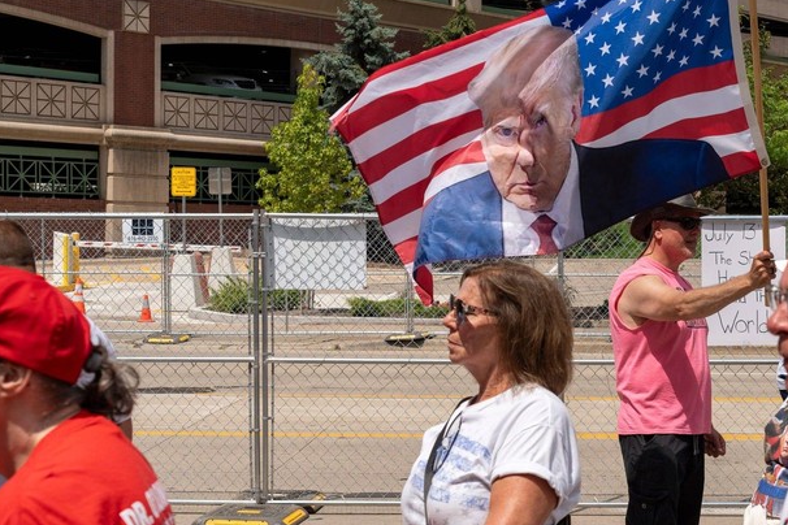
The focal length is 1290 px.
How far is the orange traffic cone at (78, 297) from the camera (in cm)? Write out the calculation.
Edge pixels: (77, 277), (82, 312)
Real span: about 36.4 cm
Apparent span = sqrt((82 - 77)^2 + (312 - 277)^2) = 35 px
Depth = focal length * real span / apparent span = 1290 * 36.4 / 35 = 1341.6 cm
